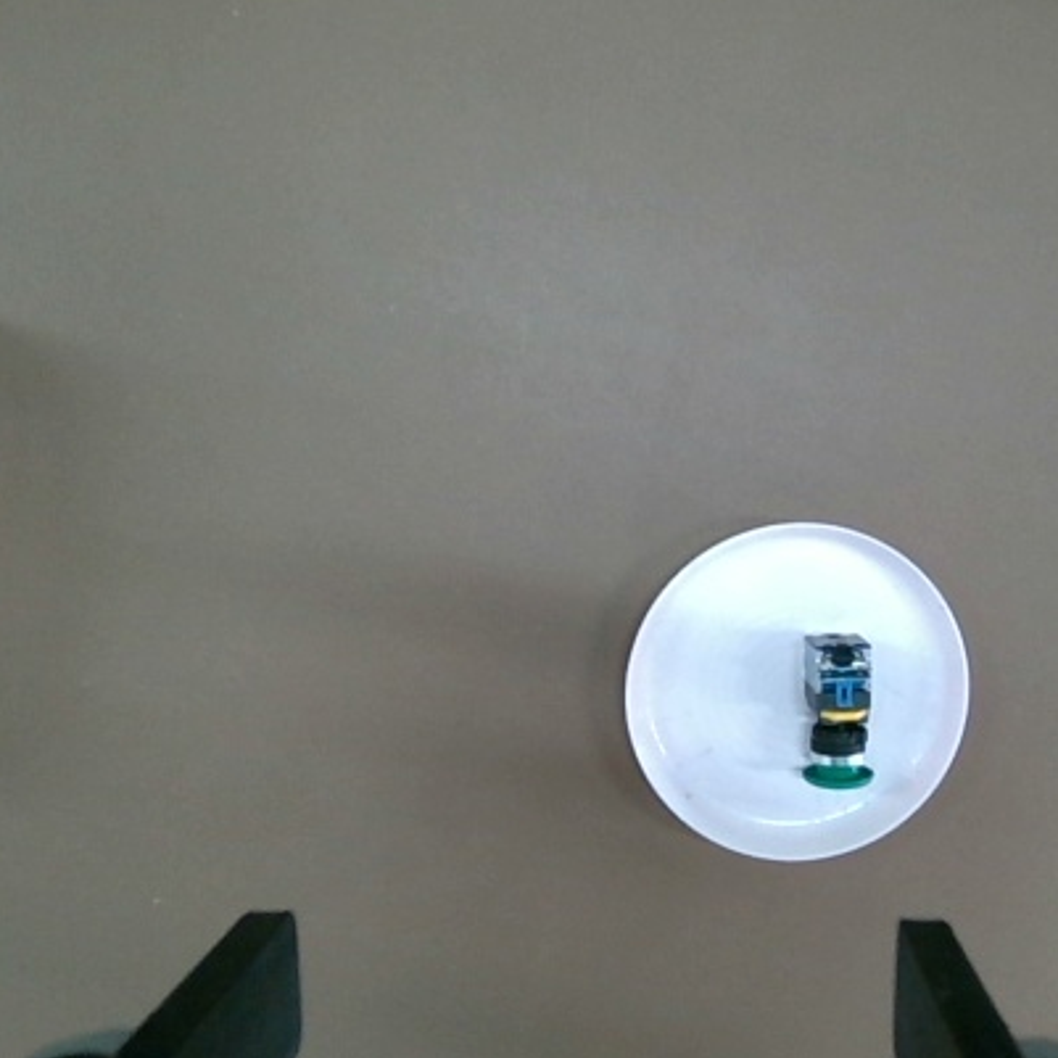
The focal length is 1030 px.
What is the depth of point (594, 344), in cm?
53.3
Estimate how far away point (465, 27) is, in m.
0.511
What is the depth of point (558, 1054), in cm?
57.7
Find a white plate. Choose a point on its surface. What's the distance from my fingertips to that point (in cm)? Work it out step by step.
Where the fingertips would meet: at (606, 943), depth ≈ 16.4 cm
White plate: at (716, 713), depth ≈ 55.4 cm
Forward = object depth - fingertip depth = 55.4 - 16.4 = 39.0 cm
Right of the fingertips ≈ 3.4 cm
Down from the fingertips ≈ 1.7 cm
Total distance = √(forward² + right² + down²) = √(39.0² + 3.4² + 1.7²) = 39.2 cm
